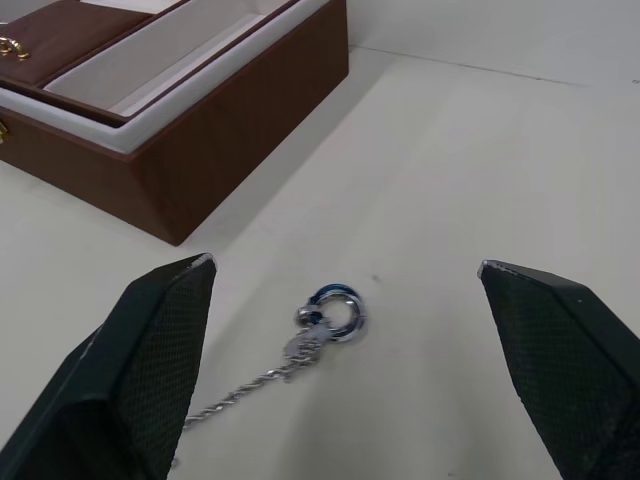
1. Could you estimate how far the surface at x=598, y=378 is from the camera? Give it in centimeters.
6.2 centimeters
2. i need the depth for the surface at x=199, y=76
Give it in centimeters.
16.2 centimeters
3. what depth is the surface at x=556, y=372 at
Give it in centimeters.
7.2 centimeters
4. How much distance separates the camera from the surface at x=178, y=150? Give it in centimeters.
16.1 centimeters
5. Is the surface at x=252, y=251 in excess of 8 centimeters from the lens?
yes
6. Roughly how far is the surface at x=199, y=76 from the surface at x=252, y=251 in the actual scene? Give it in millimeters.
77 millimeters
